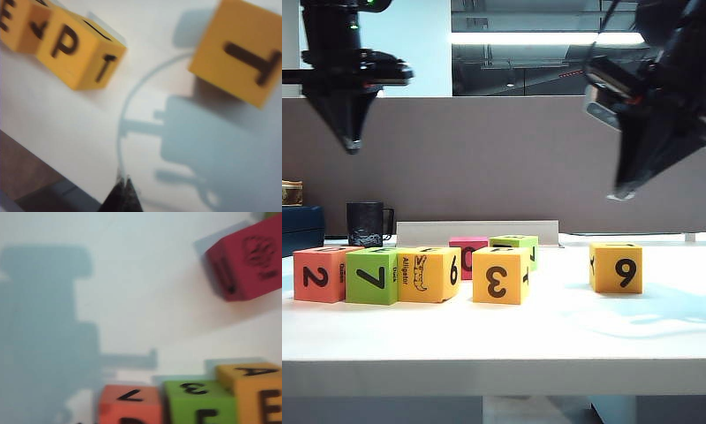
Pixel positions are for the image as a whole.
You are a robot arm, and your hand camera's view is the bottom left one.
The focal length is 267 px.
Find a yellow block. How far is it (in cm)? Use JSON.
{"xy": [264, 403], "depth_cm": 20.4}
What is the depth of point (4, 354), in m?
0.275
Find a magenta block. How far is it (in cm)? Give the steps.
Position in the image: (252, 257)
Edge pixels: (246, 227), (273, 290)
Size in the image = √((273 − 246)² + (290 − 227)²) = 69 px
True size ≈ 4.9 cm
Distance = focal length × true size ÷ size in the image = 267 × 4.9 ÷ 69 = 19.0 cm
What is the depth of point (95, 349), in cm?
26.4
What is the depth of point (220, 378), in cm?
24.2
